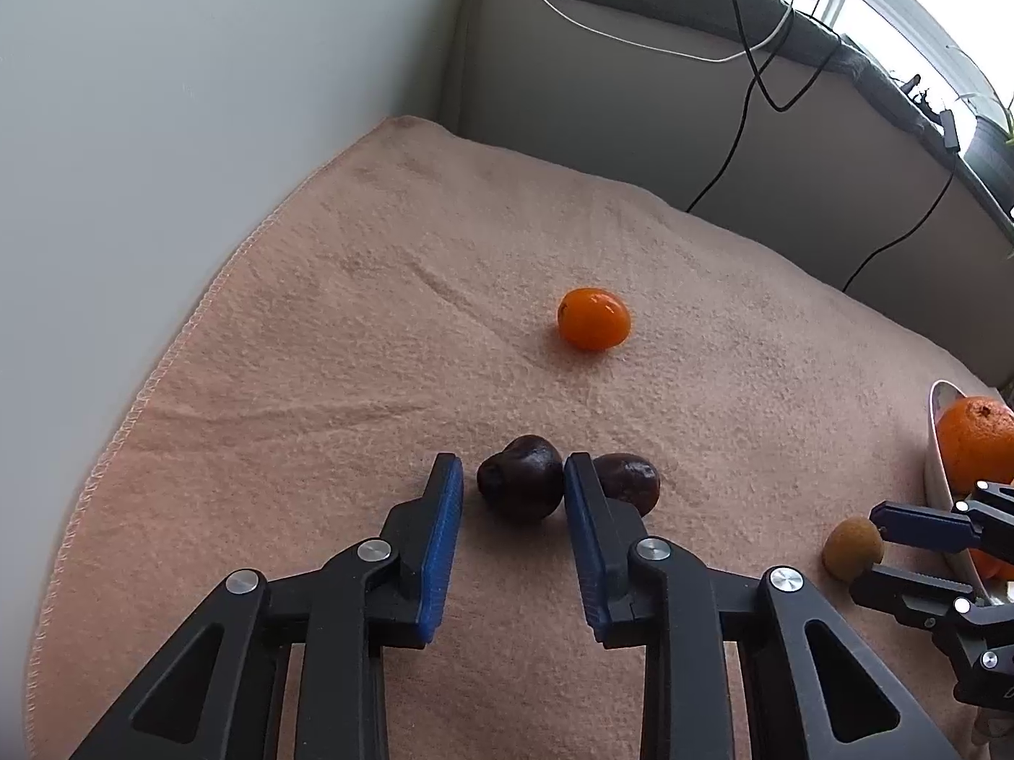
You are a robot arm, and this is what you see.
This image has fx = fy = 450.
Placing cropped thumbnails of the brown fruit near 851,548 and the small orange fruit near 593,318 side by side in their original left-to-right order, which would be at the right end, the small orange fruit near 593,318 or the brown fruit near 851,548?
the brown fruit
A person stands opposite the camera, facing it. Is 'reach right from the brown fruit near 851,548' the right advice for getting the dark cherry near 521,477?
yes
To make the centring error on the towel near 349,306 worse, should the camera be rotated right or left?
right
